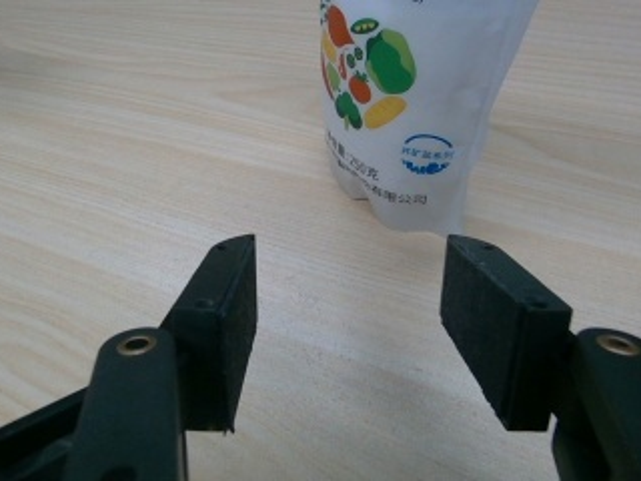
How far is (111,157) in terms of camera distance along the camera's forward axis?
9.16 inches

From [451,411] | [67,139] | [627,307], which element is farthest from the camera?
[67,139]

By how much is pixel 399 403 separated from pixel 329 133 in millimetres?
109

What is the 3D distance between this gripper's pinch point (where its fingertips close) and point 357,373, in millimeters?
53

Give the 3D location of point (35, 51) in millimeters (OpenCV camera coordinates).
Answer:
(-217, -144, 324)

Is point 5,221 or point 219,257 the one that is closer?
point 219,257

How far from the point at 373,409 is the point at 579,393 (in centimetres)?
8.4

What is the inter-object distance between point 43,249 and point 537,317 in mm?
200

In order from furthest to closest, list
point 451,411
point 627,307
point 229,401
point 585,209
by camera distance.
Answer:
point 585,209
point 627,307
point 451,411
point 229,401

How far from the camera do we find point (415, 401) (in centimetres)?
14.1

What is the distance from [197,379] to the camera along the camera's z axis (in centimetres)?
7.3

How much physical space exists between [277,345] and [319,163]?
10.1cm

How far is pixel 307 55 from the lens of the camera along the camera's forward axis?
0.293 meters

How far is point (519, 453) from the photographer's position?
0.129 meters

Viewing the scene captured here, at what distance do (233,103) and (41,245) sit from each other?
0.427 feet

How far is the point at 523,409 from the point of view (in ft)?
0.246

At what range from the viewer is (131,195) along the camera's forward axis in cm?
21.2

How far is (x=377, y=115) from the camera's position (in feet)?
0.492

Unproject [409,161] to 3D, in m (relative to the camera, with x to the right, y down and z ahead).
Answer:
(0.031, -0.028, 0.155)

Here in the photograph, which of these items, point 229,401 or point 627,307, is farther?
point 627,307

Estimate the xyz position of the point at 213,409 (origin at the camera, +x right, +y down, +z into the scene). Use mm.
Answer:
(-19, 29, 75)

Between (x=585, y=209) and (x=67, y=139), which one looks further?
(x=67, y=139)

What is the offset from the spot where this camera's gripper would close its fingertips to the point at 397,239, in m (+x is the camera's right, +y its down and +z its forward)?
(0.025, -0.007, 0.072)

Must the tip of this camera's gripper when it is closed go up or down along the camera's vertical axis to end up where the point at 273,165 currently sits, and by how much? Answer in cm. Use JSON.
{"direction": "up", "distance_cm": 4.4}

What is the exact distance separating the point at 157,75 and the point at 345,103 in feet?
0.603

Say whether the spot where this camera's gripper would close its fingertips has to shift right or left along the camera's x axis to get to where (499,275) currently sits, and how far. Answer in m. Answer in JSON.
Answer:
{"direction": "right", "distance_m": 0.026}

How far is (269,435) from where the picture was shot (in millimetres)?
136
